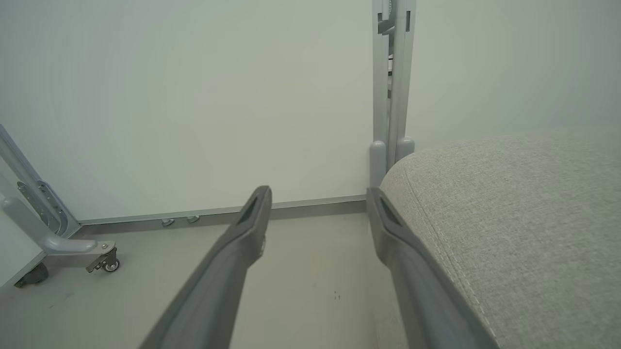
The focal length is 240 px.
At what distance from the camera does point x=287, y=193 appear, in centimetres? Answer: 66.4
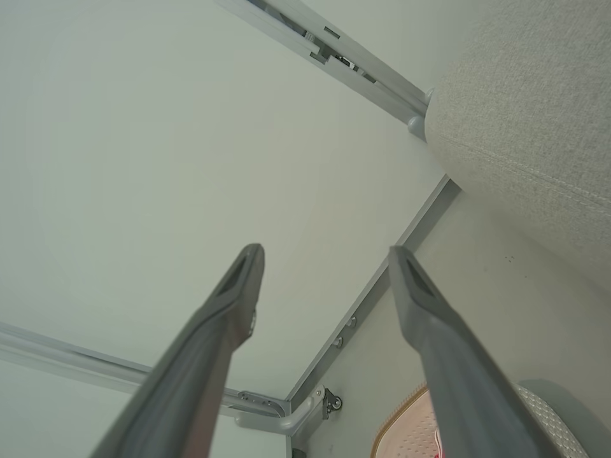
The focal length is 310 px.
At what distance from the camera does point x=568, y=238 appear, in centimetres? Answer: 23.1
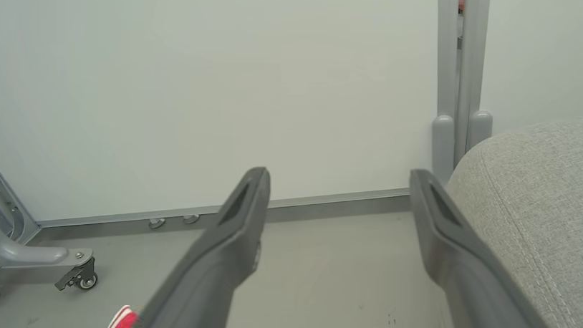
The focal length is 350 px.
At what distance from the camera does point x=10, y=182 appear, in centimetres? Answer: 83.1
